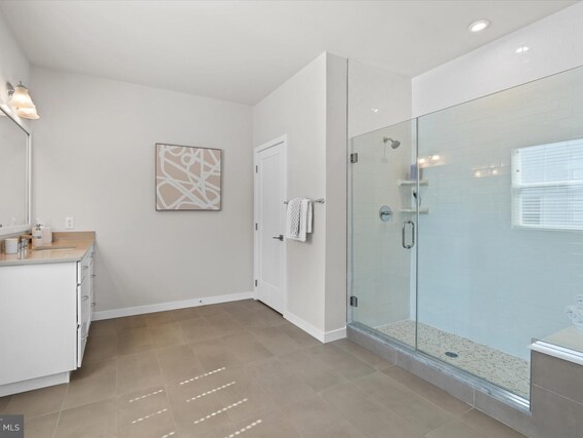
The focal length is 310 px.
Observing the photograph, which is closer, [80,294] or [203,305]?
[80,294]

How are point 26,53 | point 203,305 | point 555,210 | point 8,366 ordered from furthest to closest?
point 203,305
point 26,53
point 555,210
point 8,366

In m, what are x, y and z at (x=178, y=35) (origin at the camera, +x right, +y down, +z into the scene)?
(-0.96, -1.55, 2.59)

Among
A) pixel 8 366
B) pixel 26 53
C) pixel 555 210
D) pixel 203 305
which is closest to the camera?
pixel 8 366

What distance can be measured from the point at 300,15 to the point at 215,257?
288 centimetres

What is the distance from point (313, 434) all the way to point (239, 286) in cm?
266

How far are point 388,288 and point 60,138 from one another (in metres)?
3.76

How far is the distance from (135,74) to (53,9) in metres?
1.04

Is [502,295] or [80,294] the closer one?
[80,294]

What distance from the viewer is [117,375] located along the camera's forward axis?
2.27m

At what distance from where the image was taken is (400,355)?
250cm

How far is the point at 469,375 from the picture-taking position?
2.11 metres

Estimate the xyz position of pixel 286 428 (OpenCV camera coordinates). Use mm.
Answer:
(-32, 1199, 1772)

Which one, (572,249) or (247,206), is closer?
(572,249)

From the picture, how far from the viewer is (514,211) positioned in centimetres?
258

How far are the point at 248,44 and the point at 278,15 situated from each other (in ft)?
1.58

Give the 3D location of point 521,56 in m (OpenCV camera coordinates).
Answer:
(1.91, -1.35, 2.65)

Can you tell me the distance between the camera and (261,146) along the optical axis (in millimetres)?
4039

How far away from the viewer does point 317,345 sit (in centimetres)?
287

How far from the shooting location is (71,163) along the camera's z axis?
3228 mm

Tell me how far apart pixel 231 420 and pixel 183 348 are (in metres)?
1.10

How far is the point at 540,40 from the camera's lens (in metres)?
2.51

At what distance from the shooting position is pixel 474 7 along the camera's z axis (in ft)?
7.65
